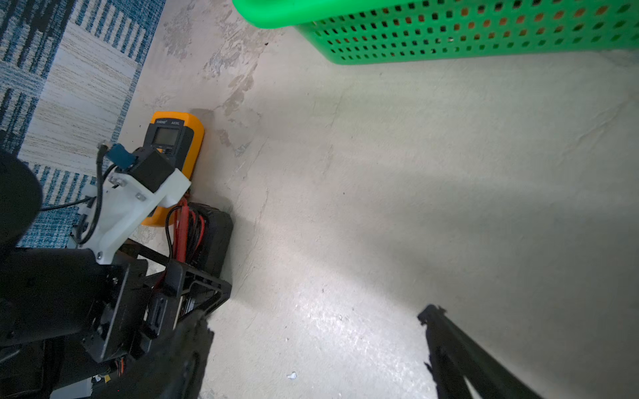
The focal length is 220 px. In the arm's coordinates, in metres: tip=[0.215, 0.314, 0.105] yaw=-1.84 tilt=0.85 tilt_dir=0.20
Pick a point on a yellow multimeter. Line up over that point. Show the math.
Yellow multimeter: pixel (176, 130)
Going straight down, the gripper lands at: (371, 298)
Error right in the picture: about -0.233 m
Error up in the picture: about 0.179 m
Picture right, in the arm's axes = (cos(yaw), sin(yaw)) = (cos(-1.84), sin(-1.84)) = (-0.266, -0.964)
Picture up, in the arm's axes = (-sin(yaw), cos(yaw)) = (0.964, -0.266)
Move = error right * picture right + error up * picture up = -0.233 * (-0.266, -0.964) + 0.179 * (0.964, -0.266) = (0.235, 0.177) m
Goal = tip + move = (0.215, 0.314) + (0.235, 0.177) = (0.450, 0.491) m
Distance to move = sqrt(0.235^2 + 0.177^2) = 0.294 m
Already lined up (within 0.02 m)? 0.294 >= 0.02, so no
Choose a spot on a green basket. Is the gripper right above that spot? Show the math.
Green basket: pixel (358, 31)
Going straight down, the gripper lands at: (371, 298)
Error right in the picture: about 0.016 m (measured parallel to the ground, though from here the point appears left of the landing spot)
Error up in the picture: about 0.180 m
Picture right, in the arm's axes = (cos(yaw), sin(yaw)) = (cos(-1.84), sin(-1.84)) = (-0.266, -0.964)
Picture up, in the arm's axes = (-sin(yaw), cos(yaw)) = (0.964, -0.266)
Move = error right * picture right + error up * picture up = 0.016 * (-0.266, -0.964) + 0.180 * (0.964, -0.266) = (0.169, -0.063) m
Goal = tip + move = (0.215, 0.314) + (0.169, -0.063) = (0.384, 0.251) m
Distance to move = sqrt(0.169^2 + (-0.063)^2) = 0.180 m
Lined up (within 0.02 m)? 0.180 >= 0.02, so no
